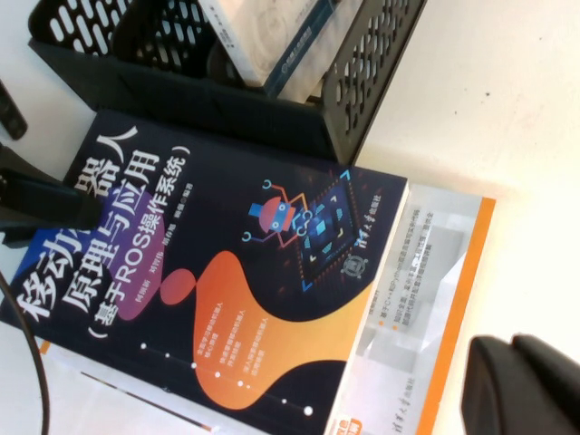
Point x=246, y=24 is how far from the camera?
The depth is 306 millimetres.
Checking: how far is point x=352, y=280 from my camera right now?
I'd say 346 millimetres.
What's the as-the-crow-flies distance from point x=300, y=75 to point x=246, y=24?
About 72 millimetres.
Estimate the distance between the camera and point x=300, y=75.
It's roughly 370 millimetres from the lens.
What's the z-distance of point x=552, y=370 from the camera?
Roughly 98 millimetres from the viewpoint.
